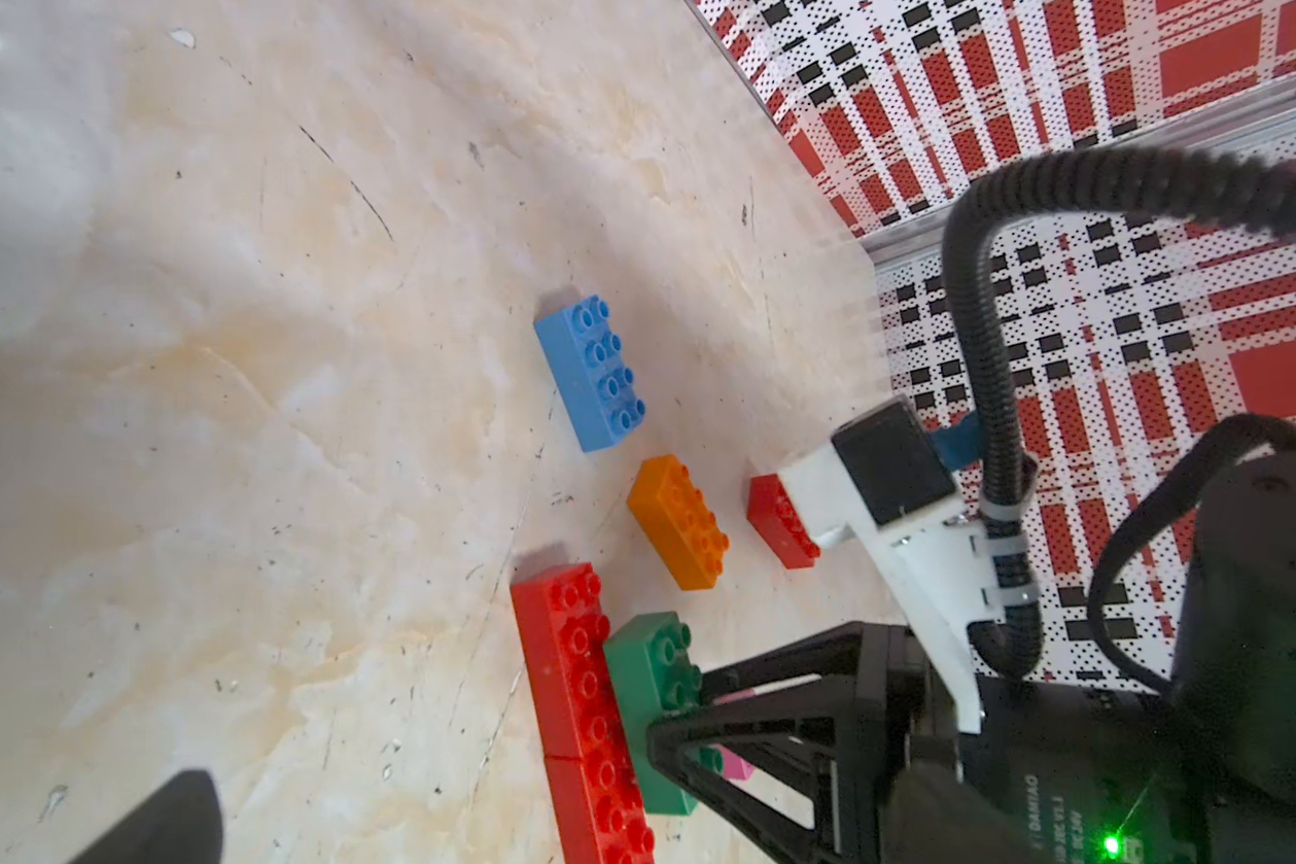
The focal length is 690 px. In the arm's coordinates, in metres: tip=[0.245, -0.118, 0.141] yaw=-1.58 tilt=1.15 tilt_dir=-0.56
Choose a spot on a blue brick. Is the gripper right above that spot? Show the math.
Blue brick: at (592, 372)
Spot straight below the gripper: (161, 783)
Error right in the image ~ 0.147 m
Error up in the image ~ 0.156 m
Image right, in the arm's axes = (cos(yaw), sin(yaw)) = (cos(-1.58), sin(-1.58)) = (-0.009, -1.000)
Image up, in the arm's axes = (-sin(yaw), cos(yaw)) = (1.000, -0.009)
Move = error right * image right + error up * image up = 0.147 * (-0.009, -1.000) + 0.156 * (1.000, -0.009) = (0.155, -0.148) m
Target = tip + move = (0.245, -0.118) + (0.155, -0.148) = (0.400, -0.266) m
Distance to move = sqrt(0.155**2 + (-0.148)**2) = 0.214 m
Lined up (within 0.02 m)? 0.214 >= 0.02, so no
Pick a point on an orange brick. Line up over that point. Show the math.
Orange brick: at (679, 521)
Spot straight below the gripper: (161, 783)
Error right in the image ~ 0.218 m
Error up in the image ~ 0.106 m
Image right, in the arm's axes = (cos(yaw), sin(yaw)) = (cos(-1.58), sin(-1.58)) = (-0.009, -1.000)
Image up, in the arm's axes = (-sin(yaw), cos(yaw)) = (1.000, -0.009)
Move = error right * image right + error up * image up = 0.218 * (-0.009, -1.000) + 0.106 * (1.000, -0.009) = (0.104, -0.219) m
Target = tip + move = (0.245, -0.118) + (0.104, -0.219) = (0.349, -0.337) m
Distance to move = sqrt(0.104**2 + (-0.219)**2) = 0.242 m
Lined up before moving (within 0.02 m)? 0.242 >= 0.02, so no
